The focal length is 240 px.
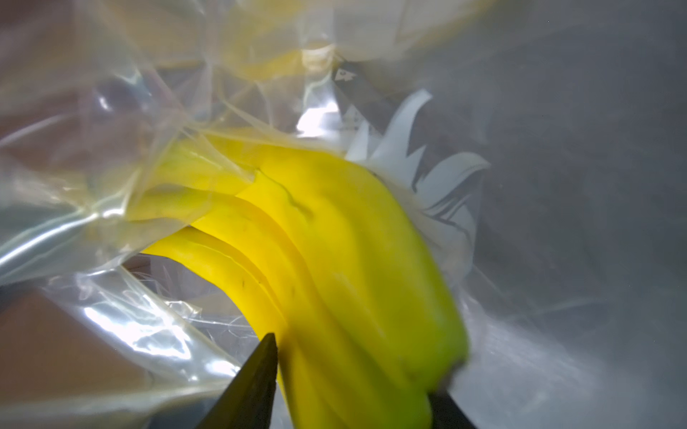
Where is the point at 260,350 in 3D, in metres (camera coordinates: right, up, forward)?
(-0.026, -0.045, 0.082)

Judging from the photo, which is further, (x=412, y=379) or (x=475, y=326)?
(x=475, y=326)

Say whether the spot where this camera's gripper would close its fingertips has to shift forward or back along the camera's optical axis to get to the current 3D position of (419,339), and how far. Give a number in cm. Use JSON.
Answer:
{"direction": "back", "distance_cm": 2.2}

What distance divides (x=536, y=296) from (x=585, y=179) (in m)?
0.053

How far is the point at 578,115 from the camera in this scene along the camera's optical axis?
10.2cm

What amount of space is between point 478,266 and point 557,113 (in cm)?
7.5

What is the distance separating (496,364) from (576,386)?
30 millimetres

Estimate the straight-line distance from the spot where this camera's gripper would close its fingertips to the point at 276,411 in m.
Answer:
0.080

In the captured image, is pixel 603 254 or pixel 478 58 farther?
pixel 478 58

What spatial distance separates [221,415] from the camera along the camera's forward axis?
0.059 meters

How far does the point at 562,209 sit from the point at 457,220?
43 millimetres

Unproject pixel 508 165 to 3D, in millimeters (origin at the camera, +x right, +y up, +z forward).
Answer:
(84, 20, 118)

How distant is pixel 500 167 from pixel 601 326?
0.248 ft

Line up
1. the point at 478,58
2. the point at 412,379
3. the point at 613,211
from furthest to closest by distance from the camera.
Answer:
the point at 478,58
the point at 613,211
the point at 412,379

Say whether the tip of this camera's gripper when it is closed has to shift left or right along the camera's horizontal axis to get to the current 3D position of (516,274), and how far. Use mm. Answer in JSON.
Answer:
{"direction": "right", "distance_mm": 89}

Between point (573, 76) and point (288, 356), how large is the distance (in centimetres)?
15.9

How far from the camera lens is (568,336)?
109 mm

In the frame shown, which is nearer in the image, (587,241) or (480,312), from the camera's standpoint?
(587,241)

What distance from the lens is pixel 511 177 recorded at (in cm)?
11.7

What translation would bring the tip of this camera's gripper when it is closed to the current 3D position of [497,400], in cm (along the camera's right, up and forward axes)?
(8.6, -4.5, 3.3)

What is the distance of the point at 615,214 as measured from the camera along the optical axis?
98mm

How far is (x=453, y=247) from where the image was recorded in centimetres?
13.5

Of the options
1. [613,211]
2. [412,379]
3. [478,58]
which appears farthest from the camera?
[478,58]

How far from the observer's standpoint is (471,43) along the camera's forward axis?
0.123m

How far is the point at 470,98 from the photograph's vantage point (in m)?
0.125

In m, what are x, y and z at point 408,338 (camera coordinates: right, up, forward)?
(0.022, -0.037, 0.074)

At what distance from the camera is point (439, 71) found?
0.132 m
